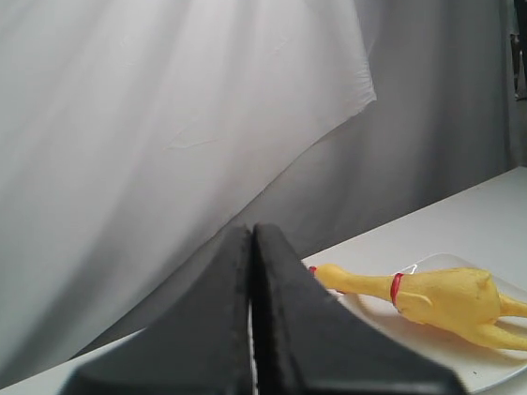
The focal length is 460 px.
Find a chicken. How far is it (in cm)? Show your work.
Location: (459, 301)
Endpoints: (425, 324), (445, 269)
Size in the image = √((445 − 425)² + (324 − 269)²) = 59 px
Physical size ≈ 6.9 cm
Distance = focal length × physical size ÷ size in the image = 460 × 6.9 ÷ 59 = 53.8 cm
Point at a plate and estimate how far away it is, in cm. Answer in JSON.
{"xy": [482, 368], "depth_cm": 51.8}
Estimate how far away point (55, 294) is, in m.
0.939
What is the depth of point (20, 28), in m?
0.794
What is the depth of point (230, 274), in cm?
8.9
